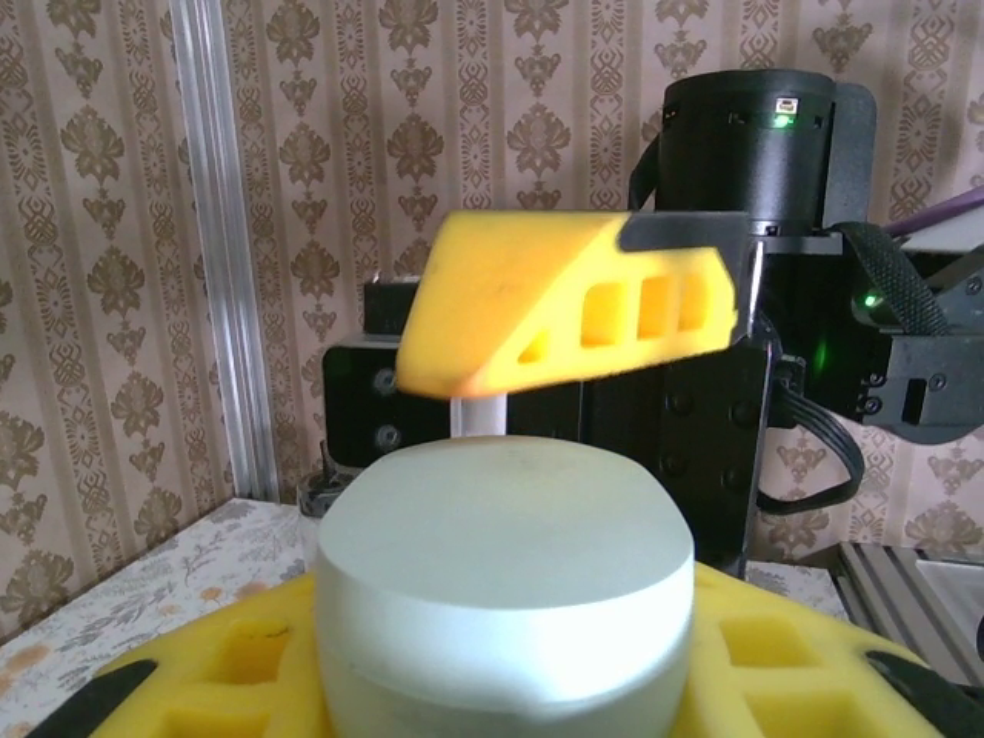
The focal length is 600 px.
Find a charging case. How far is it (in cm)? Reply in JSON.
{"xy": [503, 591], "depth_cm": 5.1}
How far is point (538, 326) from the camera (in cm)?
8.3
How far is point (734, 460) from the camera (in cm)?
13.9
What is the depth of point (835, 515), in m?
0.635
